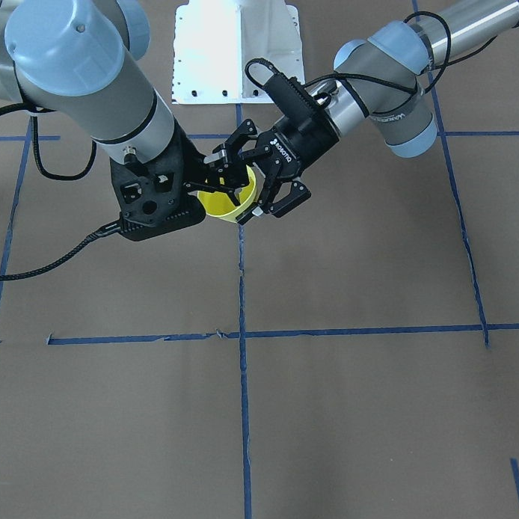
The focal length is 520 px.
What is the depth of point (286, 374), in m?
0.811
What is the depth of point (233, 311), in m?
0.850
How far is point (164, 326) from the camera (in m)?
0.837
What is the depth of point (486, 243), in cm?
92.5
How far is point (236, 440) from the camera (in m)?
0.769
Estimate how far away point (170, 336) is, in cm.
82.8
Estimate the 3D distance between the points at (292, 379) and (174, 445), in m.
0.202
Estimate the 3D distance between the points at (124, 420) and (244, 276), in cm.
29.6
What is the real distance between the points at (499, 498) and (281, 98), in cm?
63.4
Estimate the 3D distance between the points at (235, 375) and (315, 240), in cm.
27.6
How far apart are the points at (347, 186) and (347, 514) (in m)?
0.554
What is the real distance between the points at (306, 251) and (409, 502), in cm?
42.5
